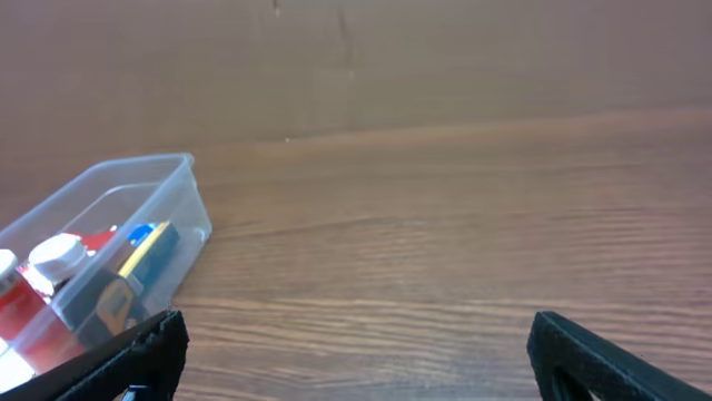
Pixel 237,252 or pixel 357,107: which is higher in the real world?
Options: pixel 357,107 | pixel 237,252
pixel 357,107
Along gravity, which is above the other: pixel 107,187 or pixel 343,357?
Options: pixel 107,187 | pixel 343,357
pixel 107,187
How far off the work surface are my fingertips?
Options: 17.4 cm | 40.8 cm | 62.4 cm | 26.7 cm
17.4 cm
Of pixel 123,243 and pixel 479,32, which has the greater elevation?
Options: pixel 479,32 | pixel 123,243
pixel 479,32
